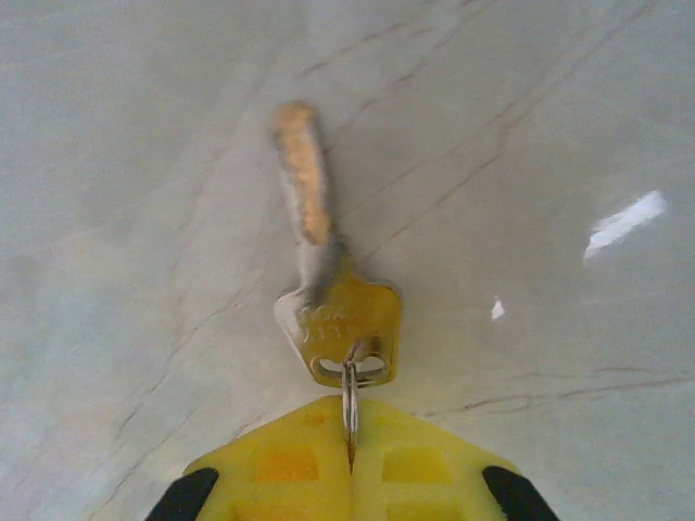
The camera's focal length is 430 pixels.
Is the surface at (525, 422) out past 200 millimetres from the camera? No.
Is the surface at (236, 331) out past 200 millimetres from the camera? No.
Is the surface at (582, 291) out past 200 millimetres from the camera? No.
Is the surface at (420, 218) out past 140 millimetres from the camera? No.
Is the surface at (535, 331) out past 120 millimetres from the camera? No.
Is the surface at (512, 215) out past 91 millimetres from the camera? No.
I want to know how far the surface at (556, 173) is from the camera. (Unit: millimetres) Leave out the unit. 64
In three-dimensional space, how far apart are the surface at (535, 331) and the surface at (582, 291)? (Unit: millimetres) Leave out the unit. 11
